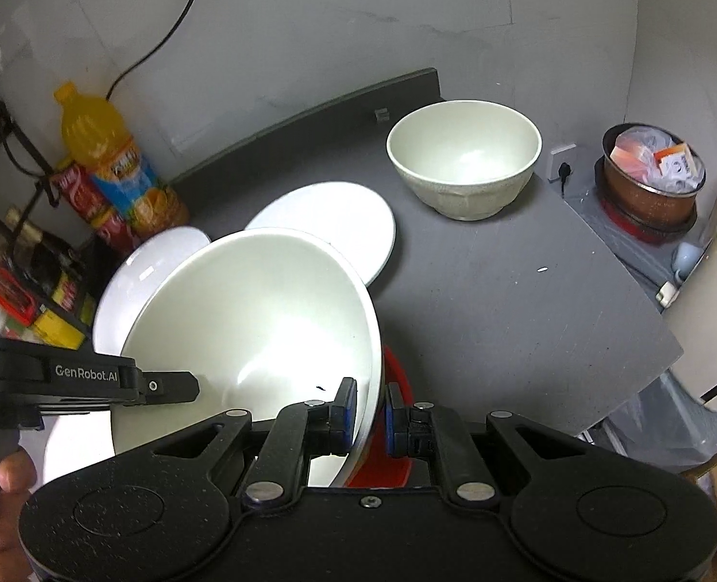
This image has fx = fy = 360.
**Question:** Work out how far the tabletop at pixel (506, 297) is from the camera's viewpoint. No need to be exact. Write numbers in words.
**Answer:** two hundred eighty-nine millimetres

**Question:** Farther one, the spot at (366, 71) or the spot at (92, 142)?
**Answer:** the spot at (366, 71)

**Question:** what is distance of the spot at (530, 144) to the camera
No need to be exact. Write numbers in words.
**Answer:** two hundred ninety-nine millimetres

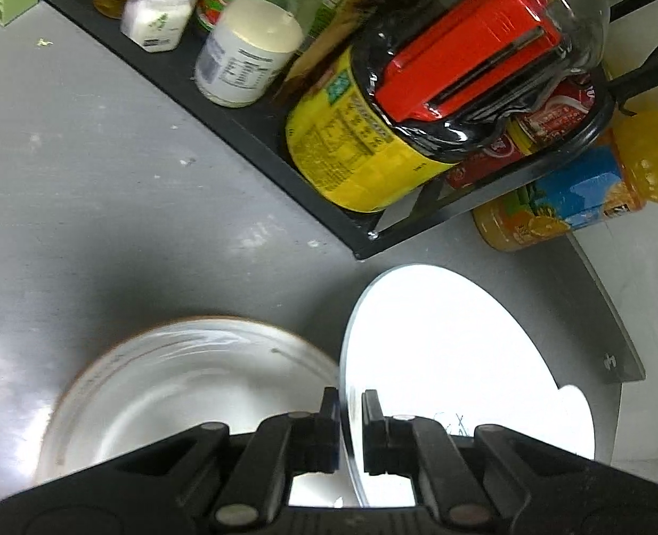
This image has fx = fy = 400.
**Question:** Work out how far the spot at (607, 210) is from the camera's viewpoint. No need to be exact. Write numbers in words.
**Answer:** two hundred eighty-two millimetres

**Question:** Farther one, the red handle at pixel (462, 50) or the spot at (531, 265)?
**Answer:** the spot at (531, 265)

**Question:** what is distance of the spot at (565, 48) to the camera
No need to be exact. Write numbers in words.
**Answer:** one hundred forty-two millimetres

